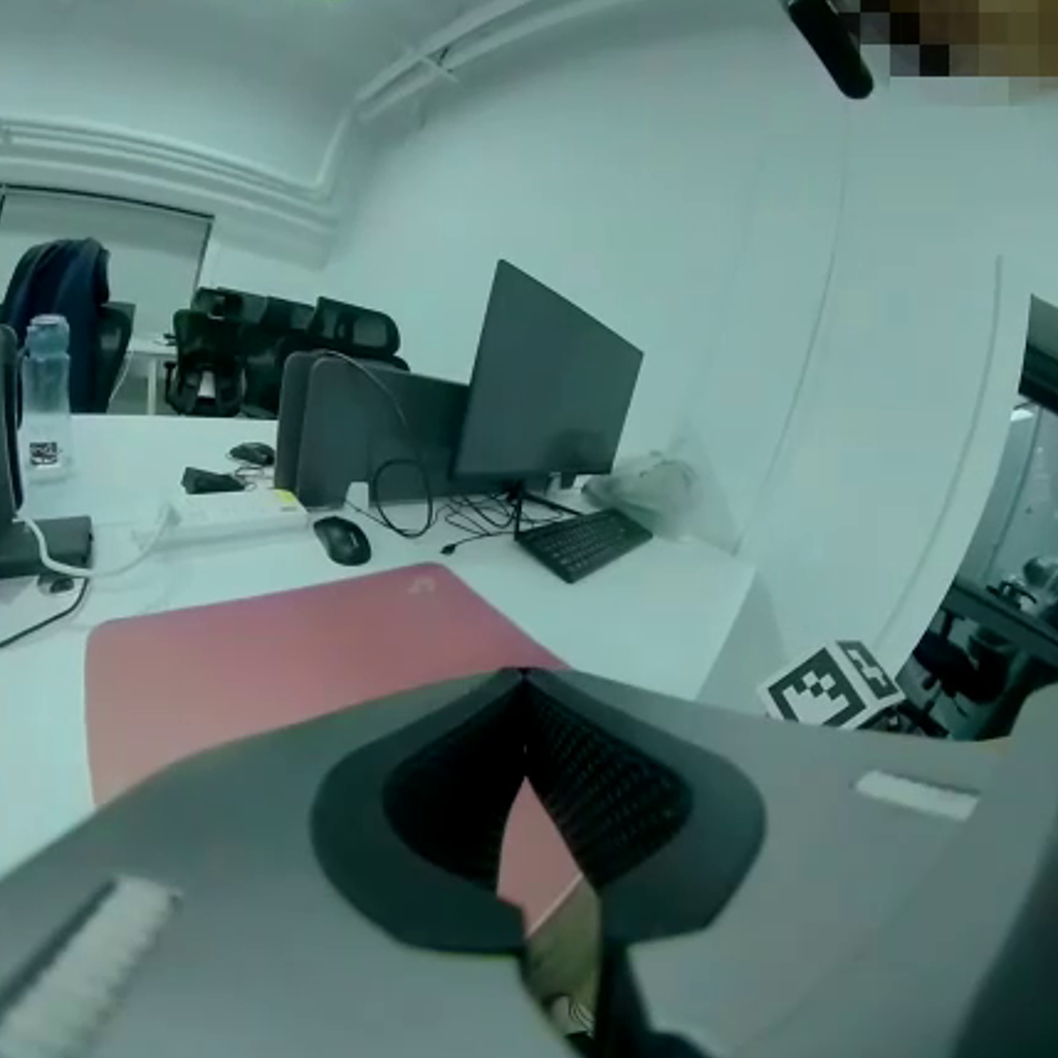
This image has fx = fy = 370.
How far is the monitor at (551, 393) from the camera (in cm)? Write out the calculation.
Real size ≈ 35.5 cm
Opposite edges: (532, 478), (571, 305)
Size in pixels = √((571 − 532)² + (478 − 305)²) = 177 px
Depth = focal length × real size ÷ size in pixels = 370 × 35.5 ÷ 177 = 74.2 cm
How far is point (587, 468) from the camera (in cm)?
94.4
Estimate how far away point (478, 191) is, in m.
1.68
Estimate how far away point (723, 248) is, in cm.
101.2
